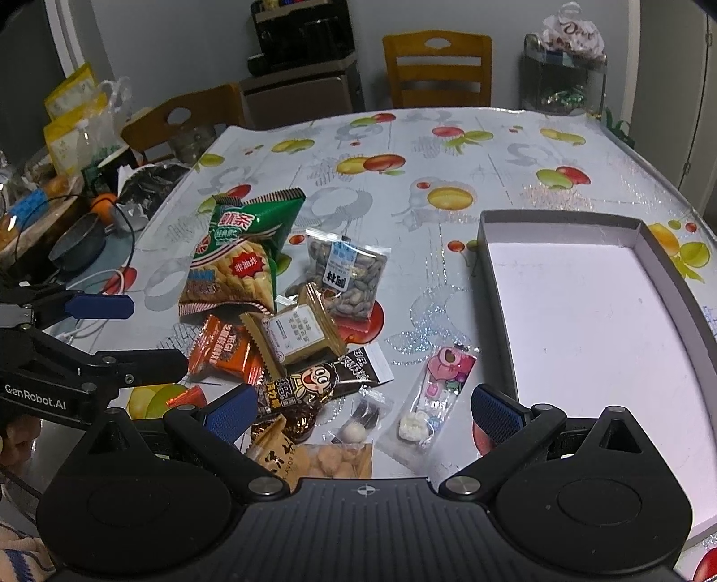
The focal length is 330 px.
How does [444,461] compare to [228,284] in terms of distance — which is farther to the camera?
[228,284]

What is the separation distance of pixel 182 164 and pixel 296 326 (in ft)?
1.690

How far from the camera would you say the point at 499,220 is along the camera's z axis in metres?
0.290

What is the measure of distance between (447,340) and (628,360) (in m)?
0.154

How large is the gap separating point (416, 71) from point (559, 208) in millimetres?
1087

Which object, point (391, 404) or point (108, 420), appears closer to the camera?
point (108, 420)

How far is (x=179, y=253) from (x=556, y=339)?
1.451 ft

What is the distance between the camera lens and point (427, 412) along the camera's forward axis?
210mm

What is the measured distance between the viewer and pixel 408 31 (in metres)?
1.032

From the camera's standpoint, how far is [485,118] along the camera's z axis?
545mm

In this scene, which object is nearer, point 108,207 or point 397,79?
point 108,207

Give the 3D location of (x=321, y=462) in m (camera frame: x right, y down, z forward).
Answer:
(-0.026, 0.088, 0.176)

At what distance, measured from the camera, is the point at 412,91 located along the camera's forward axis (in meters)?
1.127

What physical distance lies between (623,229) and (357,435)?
12.95 inches

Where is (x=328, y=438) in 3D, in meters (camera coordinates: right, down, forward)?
(-0.024, 0.086, 0.206)

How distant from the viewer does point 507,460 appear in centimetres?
6.4

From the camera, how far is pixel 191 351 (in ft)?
0.922

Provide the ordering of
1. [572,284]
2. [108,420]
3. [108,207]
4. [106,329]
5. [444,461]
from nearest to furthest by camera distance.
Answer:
[108,420] < [444,461] < [572,284] < [106,329] < [108,207]

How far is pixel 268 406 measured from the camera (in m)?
0.218

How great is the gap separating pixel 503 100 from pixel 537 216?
4.444 feet

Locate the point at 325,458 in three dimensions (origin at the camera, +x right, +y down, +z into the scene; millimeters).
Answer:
(-23, 87, 178)

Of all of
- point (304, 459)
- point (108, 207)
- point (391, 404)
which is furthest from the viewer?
point (108, 207)

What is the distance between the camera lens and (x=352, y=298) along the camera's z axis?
28.1cm
